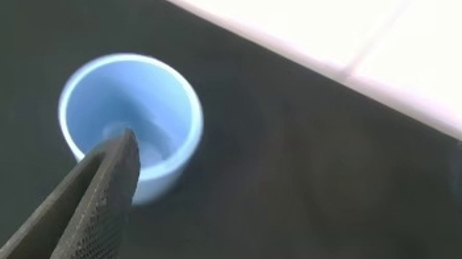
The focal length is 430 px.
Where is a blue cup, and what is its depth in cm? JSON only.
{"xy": [125, 92], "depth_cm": 27.2}
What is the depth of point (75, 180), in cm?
10.2
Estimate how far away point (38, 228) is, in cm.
8.9
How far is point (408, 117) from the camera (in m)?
0.429
